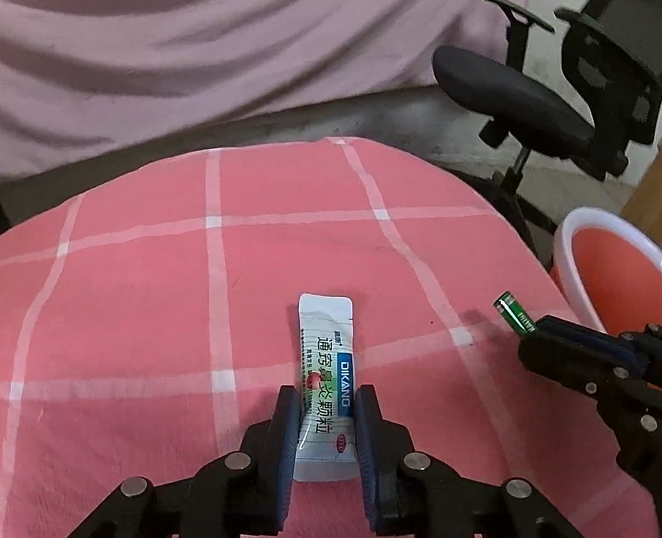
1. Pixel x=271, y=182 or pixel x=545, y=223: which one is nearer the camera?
pixel x=271, y=182
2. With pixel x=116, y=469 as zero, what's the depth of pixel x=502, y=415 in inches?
1.3
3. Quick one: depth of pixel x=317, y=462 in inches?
3.9
